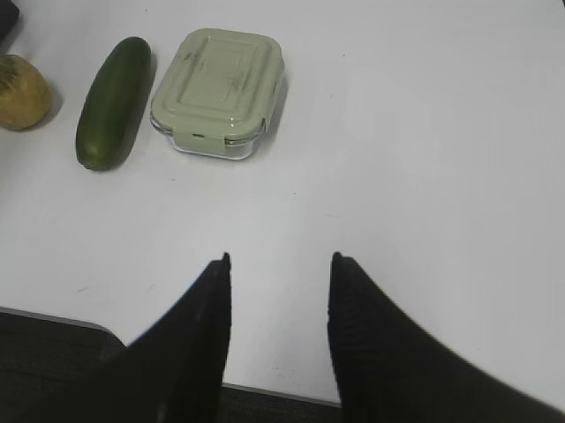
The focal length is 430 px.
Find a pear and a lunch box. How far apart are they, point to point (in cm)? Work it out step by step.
Pear: at (22, 92), depth ≈ 40.3 cm
Lunch box: at (218, 91), depth ≈ 39.6 cm
Difference across the image ≈ 18.2 cm
Depth difference = 40.3 - 39.6 = 0.7 cm
Straight-line distance = √(difference across the image² + depth difference²) = √(18.2² + 0.7²) = 18.2 cm
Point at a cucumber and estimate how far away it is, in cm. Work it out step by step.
Location: (113, 100)
Edge pixels: (87, 95), (143, 112)
Span in pixels = √((143 - 87)² + (112 - 95)²) = 59 px
Real span ≈ 5.8 cm
Depth = focal length · real span / span in pixels = 430 · 5.8 / 59 = 42.3 cm
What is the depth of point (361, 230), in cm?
38.7
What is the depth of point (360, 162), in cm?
43.0
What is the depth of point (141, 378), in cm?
6.7
